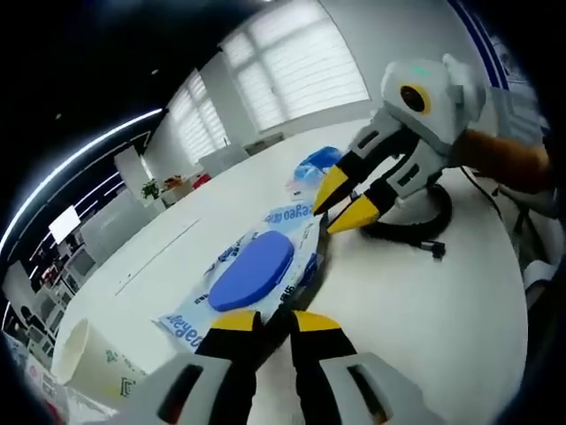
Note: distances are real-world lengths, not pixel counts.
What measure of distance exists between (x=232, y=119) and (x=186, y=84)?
4.975ft

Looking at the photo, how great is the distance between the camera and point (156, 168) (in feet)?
16.706

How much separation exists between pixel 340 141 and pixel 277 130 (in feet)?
6.858

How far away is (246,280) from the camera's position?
0.528 feet

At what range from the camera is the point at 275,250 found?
0.181m

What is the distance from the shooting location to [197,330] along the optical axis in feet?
0.409

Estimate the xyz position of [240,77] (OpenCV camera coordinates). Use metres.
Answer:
(-0.589, -2.207, 2.108)

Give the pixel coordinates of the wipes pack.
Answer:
[256,269]

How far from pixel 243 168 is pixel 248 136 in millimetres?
2216

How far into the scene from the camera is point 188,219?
0.489 metres

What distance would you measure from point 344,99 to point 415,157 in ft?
7.256

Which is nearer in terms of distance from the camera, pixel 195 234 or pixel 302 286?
pixel 302 286

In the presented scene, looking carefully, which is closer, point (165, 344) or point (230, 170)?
point (165, 344)

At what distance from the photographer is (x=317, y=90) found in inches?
70.90

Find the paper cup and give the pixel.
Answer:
(83, 359)

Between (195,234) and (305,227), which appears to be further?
(195,234)

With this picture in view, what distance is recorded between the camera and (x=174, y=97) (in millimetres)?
2960

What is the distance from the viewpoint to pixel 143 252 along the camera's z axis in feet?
1.385

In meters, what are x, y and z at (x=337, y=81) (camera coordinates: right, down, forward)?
(0.664, -1.645, 1.606)
